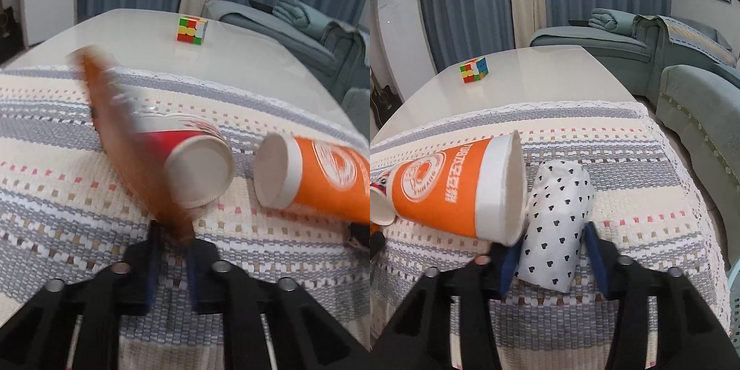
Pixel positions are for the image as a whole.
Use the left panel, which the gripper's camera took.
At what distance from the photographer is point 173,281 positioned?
11.5 centimetres

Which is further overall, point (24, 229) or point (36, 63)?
point (36, 63)

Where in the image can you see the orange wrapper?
(134, 148)

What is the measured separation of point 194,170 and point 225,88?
0.204m

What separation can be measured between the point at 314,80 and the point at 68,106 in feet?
1.846

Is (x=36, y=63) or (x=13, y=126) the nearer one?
(x=13, y=126)

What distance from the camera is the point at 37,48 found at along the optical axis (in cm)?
30.2

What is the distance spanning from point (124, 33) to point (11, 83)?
287mm

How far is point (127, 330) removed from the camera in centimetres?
9.3

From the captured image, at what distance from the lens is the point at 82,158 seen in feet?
0.504

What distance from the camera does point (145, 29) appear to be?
0.423 meters

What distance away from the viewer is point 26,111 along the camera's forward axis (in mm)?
176

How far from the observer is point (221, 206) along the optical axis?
0.151 metres

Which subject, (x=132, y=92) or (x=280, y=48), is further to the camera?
(x=280, y=48)

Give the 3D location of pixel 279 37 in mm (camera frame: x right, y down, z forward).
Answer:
(460, -680, 766)

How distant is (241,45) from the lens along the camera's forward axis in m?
0.468

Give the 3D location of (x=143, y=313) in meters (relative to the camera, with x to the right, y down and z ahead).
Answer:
(-0.014, 0.047, 0.068)

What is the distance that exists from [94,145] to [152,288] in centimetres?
13.1
